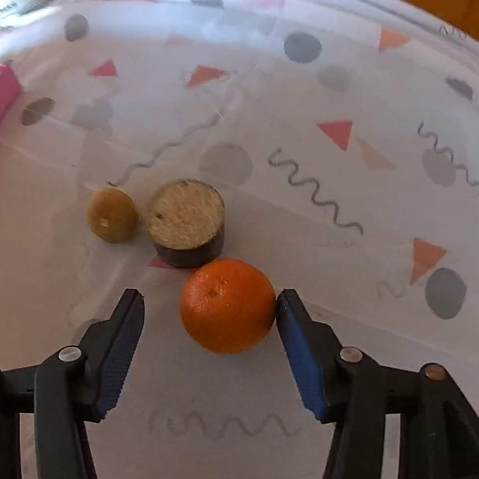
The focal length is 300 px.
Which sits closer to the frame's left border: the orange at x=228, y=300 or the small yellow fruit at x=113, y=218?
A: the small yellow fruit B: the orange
A
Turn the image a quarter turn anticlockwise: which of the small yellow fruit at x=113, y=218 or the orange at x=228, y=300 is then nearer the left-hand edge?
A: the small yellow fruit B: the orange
A
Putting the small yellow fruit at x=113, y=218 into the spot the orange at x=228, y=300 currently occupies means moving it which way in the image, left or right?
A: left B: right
B
